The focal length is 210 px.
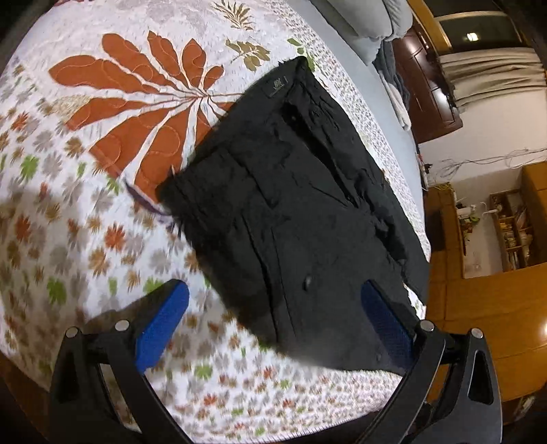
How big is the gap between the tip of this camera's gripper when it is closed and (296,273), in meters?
0.03

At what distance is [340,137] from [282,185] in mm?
168

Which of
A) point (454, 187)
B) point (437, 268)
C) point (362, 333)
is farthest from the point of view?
point (454, 187)

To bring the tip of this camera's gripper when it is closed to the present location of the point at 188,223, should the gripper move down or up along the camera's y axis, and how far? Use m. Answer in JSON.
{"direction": "up", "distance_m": 0.035}

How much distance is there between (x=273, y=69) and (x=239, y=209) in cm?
21.4

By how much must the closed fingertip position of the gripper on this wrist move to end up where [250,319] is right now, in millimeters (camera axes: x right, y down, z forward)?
(-17, 32, 6)

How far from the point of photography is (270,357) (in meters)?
0.15

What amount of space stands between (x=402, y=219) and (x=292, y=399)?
1.648 ft

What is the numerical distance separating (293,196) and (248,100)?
3.82 inches

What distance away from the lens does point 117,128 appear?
8.7cm

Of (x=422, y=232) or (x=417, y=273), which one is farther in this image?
(x=422, y=232)

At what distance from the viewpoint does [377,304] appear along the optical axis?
3.65 inches

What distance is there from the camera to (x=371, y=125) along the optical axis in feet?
1.75

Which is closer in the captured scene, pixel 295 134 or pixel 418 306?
pixel 295 134

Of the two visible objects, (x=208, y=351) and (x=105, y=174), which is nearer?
(x=105, y=174)

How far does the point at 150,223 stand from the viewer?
101 millimetres

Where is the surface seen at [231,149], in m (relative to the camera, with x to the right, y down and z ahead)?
(-0.029, -0.050, 0.131)

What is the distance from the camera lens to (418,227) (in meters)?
0.75

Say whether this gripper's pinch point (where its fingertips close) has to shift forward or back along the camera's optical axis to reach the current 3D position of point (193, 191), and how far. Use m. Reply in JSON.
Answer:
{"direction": "back", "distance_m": 0.022}

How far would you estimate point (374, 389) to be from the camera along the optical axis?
302mm

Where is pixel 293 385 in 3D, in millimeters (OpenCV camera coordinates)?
(19, 161, 165)

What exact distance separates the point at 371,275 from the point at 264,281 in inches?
7.88

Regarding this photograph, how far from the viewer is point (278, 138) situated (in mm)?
183

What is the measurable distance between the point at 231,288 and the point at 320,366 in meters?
0.16

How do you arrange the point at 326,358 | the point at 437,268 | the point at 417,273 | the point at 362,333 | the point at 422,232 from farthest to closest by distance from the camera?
the point at 437,268
the point at 422,232
the point at 417,273
the point at 362,333
the point at 326,358

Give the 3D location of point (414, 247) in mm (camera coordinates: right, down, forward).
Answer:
(437, 71, 553)

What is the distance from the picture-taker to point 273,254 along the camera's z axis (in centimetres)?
14.2
